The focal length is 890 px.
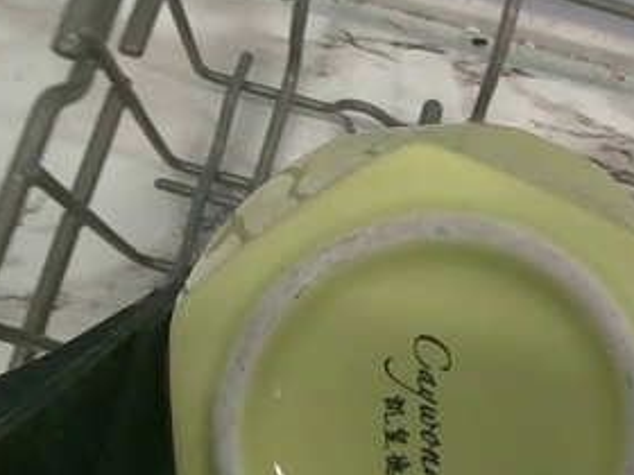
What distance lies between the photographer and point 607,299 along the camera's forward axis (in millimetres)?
95

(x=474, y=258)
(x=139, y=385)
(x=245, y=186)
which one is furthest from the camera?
(x=245, y=186)

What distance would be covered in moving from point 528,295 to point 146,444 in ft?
0.195

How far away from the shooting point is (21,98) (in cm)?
28.1

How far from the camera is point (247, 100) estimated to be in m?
0.275

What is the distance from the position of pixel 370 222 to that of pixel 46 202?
19.0 cm

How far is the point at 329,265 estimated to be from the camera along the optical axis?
100 mm

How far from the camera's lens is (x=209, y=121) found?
0.273m

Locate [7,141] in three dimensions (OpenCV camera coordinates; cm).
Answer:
(-8.8, -2.8, 27.8)

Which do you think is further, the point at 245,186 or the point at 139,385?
the point at 245,186

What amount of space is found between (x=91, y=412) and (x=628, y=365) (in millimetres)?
63

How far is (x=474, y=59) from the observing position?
27.8cm

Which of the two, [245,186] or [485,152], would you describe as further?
[245,186]

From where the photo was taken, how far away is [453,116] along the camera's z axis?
0.273 metres

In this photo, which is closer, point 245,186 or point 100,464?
point 100,464

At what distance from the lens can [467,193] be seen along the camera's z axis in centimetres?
10.2

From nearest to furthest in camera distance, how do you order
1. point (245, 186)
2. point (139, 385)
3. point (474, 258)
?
point (474, 258) → point (139, 385) → point (245, 186)

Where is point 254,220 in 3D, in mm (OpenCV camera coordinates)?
(-7, -2, 113)

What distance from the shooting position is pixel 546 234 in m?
0.100

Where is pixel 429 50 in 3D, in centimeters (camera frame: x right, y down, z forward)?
(3.6, -5.9, 27.9)

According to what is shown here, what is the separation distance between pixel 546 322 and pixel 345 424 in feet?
0.082

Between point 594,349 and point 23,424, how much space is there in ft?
0.198

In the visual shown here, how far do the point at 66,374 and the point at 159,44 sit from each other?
0.184 m
